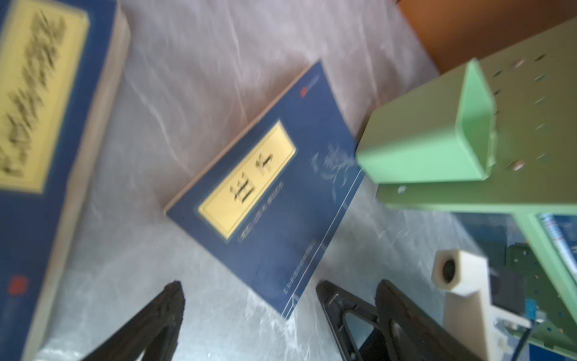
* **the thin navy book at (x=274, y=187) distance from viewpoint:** 170mm
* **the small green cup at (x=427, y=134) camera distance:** 171mm
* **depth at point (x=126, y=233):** 129mm
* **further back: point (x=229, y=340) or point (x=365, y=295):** point (x=365, y=295)
